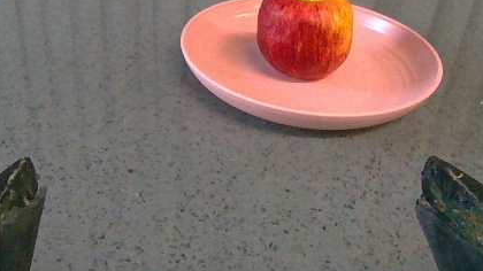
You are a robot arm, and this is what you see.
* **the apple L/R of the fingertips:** right
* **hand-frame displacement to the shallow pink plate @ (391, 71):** right by 0.155 m; down by 0.111 m; forward by 0.227 m
